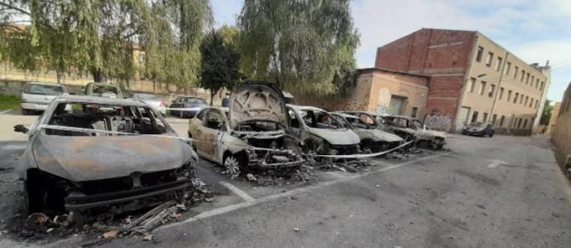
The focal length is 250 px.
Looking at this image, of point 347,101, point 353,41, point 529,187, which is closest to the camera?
point 529,187

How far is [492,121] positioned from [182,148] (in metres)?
36.0

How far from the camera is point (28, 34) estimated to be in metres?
10.5

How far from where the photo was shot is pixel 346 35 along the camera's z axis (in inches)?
597

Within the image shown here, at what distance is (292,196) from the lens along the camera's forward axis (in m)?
4.61

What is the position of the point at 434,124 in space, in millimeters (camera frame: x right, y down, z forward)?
(14231, 0, 23781)

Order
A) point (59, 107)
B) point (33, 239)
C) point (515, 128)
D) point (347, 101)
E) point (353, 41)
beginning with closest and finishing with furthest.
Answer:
point (33, 239) < point (59, 107) < point (353, 41) < point (347, 101) < point (515, 128)

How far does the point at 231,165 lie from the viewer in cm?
528

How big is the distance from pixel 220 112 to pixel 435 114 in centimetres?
2378

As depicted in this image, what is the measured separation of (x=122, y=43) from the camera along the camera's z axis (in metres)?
12.1

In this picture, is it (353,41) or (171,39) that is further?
(353,41)

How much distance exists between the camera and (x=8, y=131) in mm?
7508

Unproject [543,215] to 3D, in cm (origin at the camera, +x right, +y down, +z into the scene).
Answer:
(511, 180, 492)

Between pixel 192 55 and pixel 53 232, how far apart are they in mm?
12509

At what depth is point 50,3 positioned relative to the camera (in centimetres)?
984

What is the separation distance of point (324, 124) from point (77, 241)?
6.44 metres

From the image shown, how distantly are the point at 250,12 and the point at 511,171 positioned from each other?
14014mm

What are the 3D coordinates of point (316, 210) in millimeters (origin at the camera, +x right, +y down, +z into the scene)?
(514, 1426, 4113)

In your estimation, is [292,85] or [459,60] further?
[459,60]

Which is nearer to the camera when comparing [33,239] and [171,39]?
[33,239]

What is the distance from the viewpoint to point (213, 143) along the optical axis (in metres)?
5.70

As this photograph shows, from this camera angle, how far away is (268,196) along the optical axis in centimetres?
451

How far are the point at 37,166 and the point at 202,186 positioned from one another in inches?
90.3
